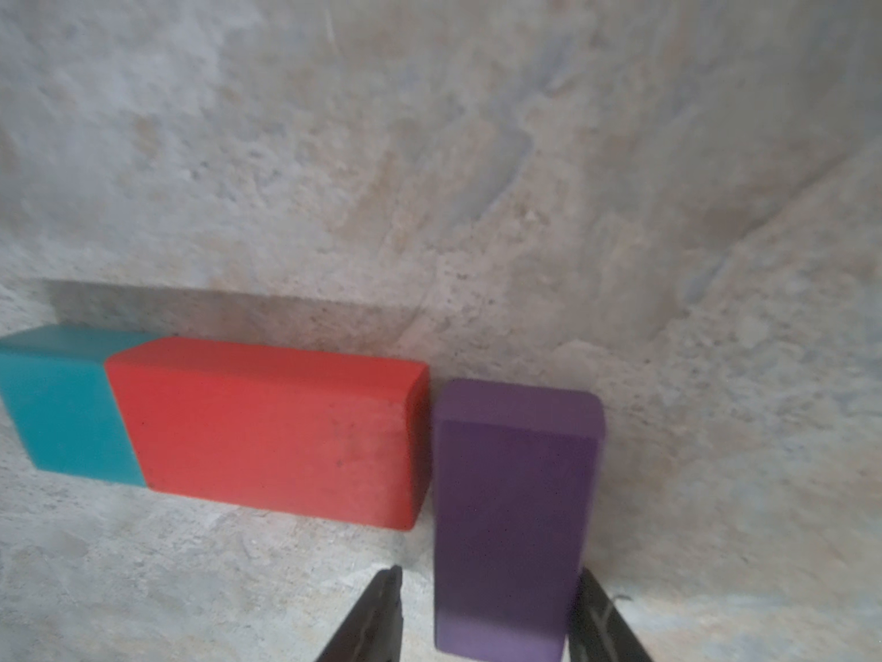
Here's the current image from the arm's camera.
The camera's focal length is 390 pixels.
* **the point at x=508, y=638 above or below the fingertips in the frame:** Below.
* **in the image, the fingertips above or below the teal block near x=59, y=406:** Below.
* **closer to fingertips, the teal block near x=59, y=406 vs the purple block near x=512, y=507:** The purple block.
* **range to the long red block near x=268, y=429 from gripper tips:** 2.4 inches.
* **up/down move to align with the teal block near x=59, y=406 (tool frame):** Up: 1.7 inches.
